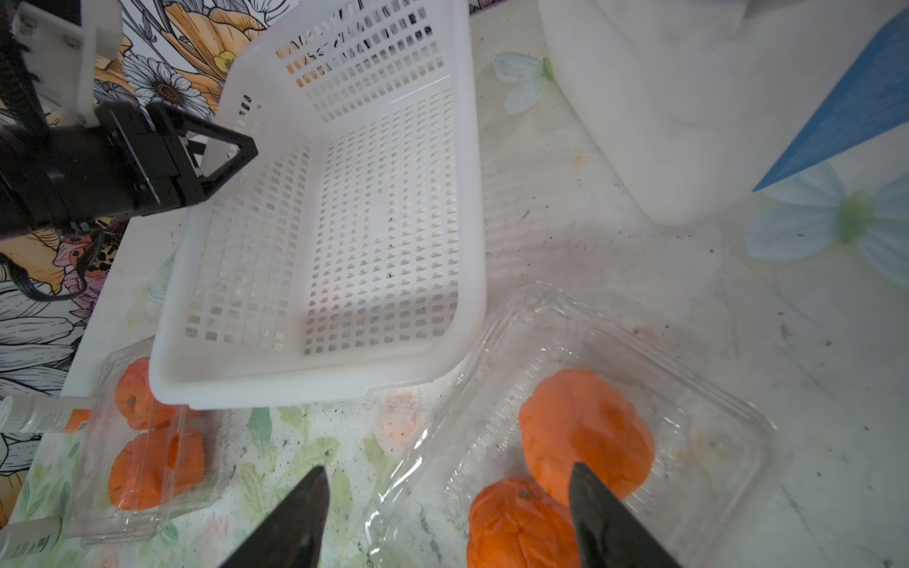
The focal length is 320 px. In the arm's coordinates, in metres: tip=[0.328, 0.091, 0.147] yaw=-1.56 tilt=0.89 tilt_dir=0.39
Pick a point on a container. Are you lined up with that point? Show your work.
Container: pixel (715, 439)
Spot straight below the gripper: (521, 449)
Error right in the picture: about 0.101 m
Error up in the picture: about 0.007 m
Picture right, in the arm's axes = (cos(yaw), sin(yaw)) = (cos(-1.56), sin(-1.56)) = (0.011, -1.000)
Picture up, in the arm's axes = (-sin(yaw), cos(yaw)) = (1.000, 0.011)
Move = error right * picture right + error up * picture up = 0.101 * (0.011, -1.000) + 0.007 * (1.000, 0.011) = (0.008, -0.101) m
Target = tip + move = (0.328, 0.091) + (0.008, -0.101) = (0.336, -0.010) m
Distance to move = sqrt(0.008^2 + (-0.101)^2) = 0.101 m
Lined up (within 0.02 m)? 0.101 >= 0.02, so no
